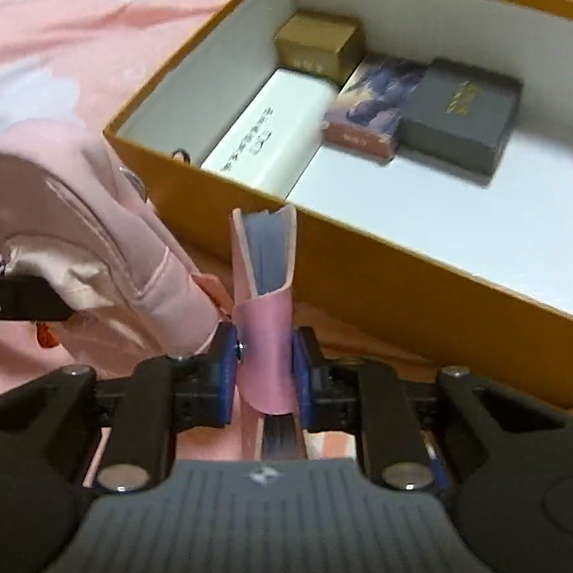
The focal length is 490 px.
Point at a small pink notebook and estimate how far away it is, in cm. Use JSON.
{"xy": [266, 264], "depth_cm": 13.8}
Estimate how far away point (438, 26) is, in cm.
32.4
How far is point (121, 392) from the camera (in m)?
0.086
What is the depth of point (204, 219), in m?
0.280
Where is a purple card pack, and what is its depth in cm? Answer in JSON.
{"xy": [373, 96], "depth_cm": 35.4}
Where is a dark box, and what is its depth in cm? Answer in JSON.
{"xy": [462, 113], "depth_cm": 31.2}
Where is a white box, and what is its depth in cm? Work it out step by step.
Location: (268, 135)
Edge pixels: (243, 111), (312, 157)
Span in pixels = √((312 − 243)² + (157 − 111)²) = 83 px
Physical span ≈ 6.4 cm
Depth = focal length × physical span / span in pixels = 490 × 6.4 / 83 = 37.8 cm
